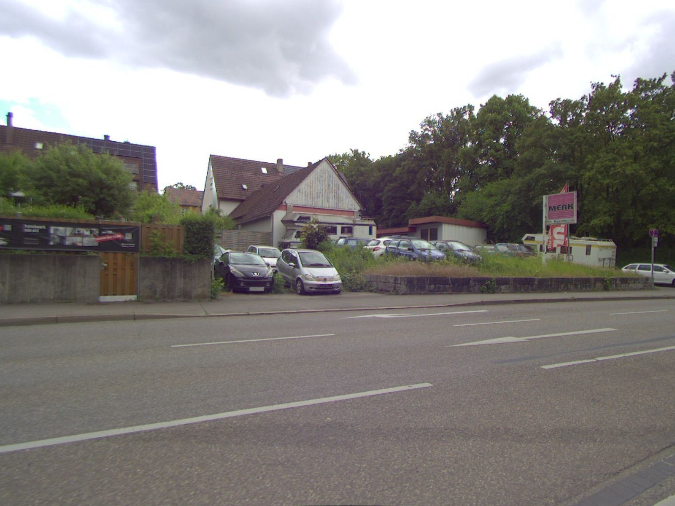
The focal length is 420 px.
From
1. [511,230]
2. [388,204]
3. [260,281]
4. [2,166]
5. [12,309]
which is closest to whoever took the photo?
[12,309]

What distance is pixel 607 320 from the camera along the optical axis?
9.83m

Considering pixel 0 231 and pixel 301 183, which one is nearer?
pixel 0 231

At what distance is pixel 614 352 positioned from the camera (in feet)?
21.5

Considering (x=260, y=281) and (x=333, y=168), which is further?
(x=333, y=168)

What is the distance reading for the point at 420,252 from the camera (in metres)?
18.1

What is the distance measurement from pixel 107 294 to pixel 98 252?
114 cm

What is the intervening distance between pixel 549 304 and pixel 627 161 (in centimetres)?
2473

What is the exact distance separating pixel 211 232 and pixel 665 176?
113 ft

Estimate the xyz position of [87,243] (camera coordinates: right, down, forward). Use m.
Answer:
(-6.78, -0.26, 11.50)

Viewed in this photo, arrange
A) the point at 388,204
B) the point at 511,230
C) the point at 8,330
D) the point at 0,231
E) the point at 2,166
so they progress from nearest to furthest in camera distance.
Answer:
the point at 8,330, the point at 0,231, the point at 2,166, the point at 511,230, the point at 388,204

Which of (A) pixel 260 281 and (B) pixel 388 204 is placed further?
(B) pixel 388 204

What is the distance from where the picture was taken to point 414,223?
42745 mm

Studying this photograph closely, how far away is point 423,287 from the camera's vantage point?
1605 centimetres

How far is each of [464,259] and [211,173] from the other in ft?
123

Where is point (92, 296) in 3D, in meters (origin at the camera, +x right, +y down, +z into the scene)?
(-6.62, 1.13, 11.43)

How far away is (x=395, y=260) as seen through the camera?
16.9 metres

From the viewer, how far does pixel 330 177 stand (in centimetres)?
3325

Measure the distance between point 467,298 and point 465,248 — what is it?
243 inches

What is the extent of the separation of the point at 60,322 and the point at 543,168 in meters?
36.0

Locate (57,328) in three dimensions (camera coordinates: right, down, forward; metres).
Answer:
(-5.03, 1.30, 7.60)

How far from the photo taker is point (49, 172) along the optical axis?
2004 cm

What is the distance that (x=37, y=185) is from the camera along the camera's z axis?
20053mm
